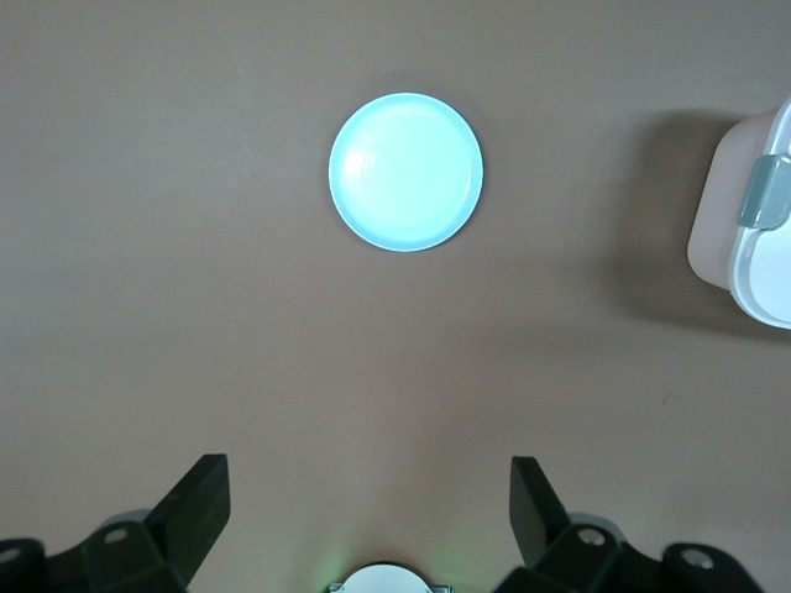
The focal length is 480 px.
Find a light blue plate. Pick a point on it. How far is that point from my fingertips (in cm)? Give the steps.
Where the fingertips would meet: at (369, 482), depth ≈ 16.4 cm
Light blue plate: at (404, 159), depth ≈ 58.2 cm
Forward = object depth − fingertip depth = 58.2 − 16.4 = 41.8 cm
Right of the fingertips ≈ 1.7 cm
Down from the fingertips ≈ -23.5 cm
Straight-line distance = √(forward² + right² + down²) = √(41.8² + 1.7² + (-23.5)²) = 48.0 cm
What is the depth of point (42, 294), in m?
0.653
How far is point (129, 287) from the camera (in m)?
0.644
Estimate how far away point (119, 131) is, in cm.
60.1
